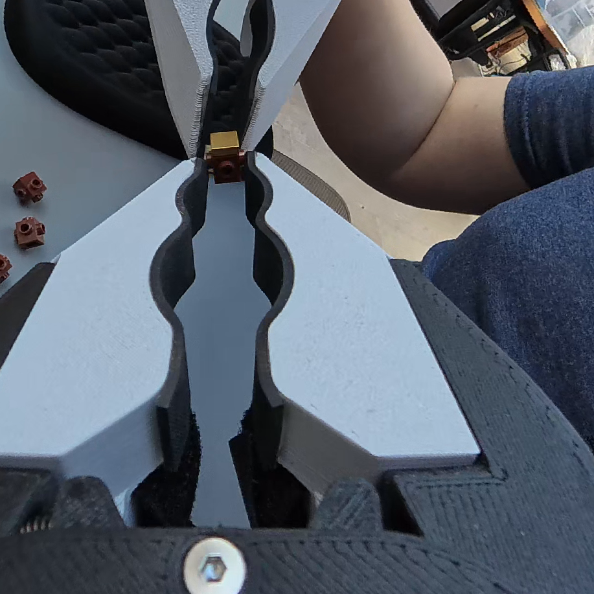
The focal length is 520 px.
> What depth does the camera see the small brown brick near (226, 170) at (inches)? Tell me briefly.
In camera coordinates, the small brown brick near (226, 170) has a depth of 5.8 inches.
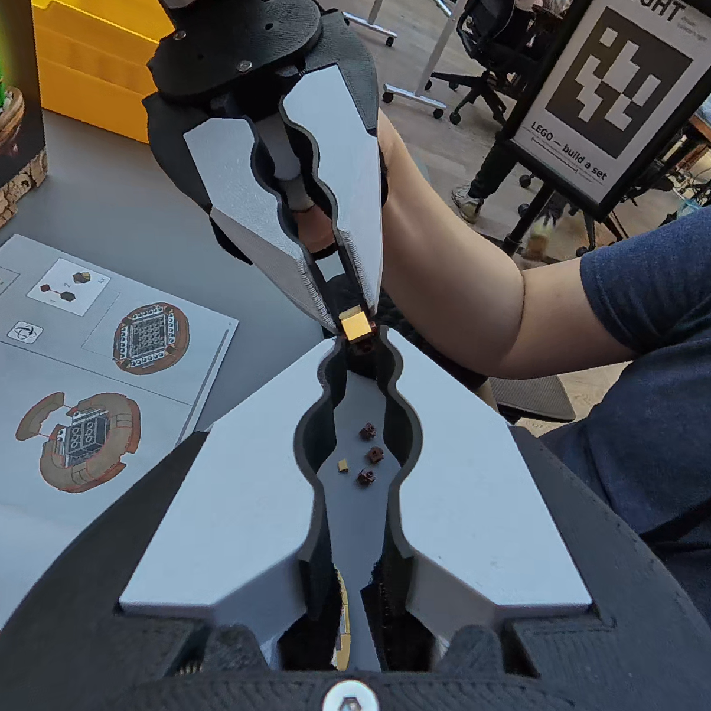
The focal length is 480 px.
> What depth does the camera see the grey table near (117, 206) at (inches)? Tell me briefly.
In camera coordinates, the grey table near (117, 206) has a depth of 17.2 inches.
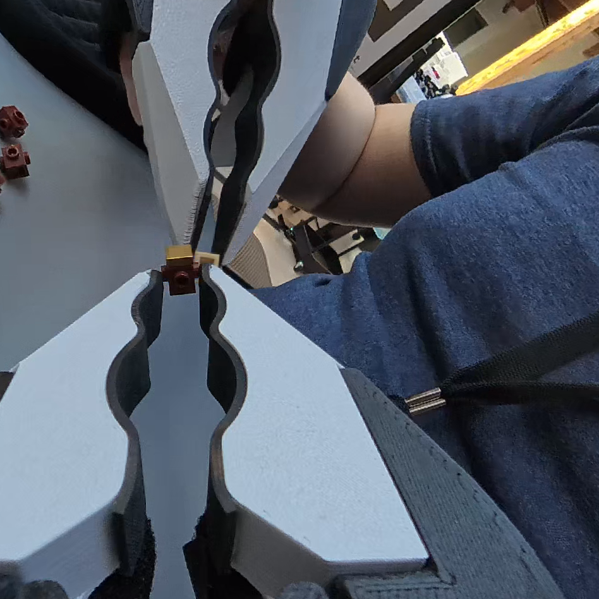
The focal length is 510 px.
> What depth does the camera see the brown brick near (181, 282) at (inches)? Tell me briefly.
In camera coordinates, the brown brick near (181, 282) has a depth of 5.8 inches.
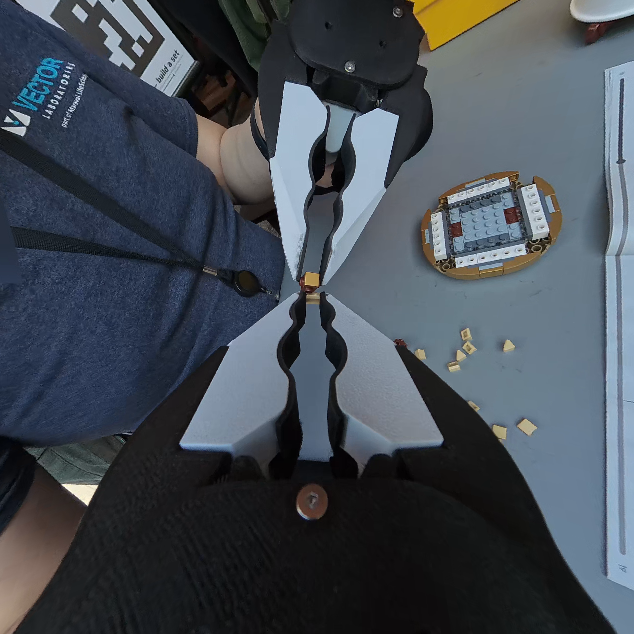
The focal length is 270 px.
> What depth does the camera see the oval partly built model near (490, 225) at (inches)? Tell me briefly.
In camera coordinates, the oval partly built model near (490, 225) has a depth of 8.9 inches.
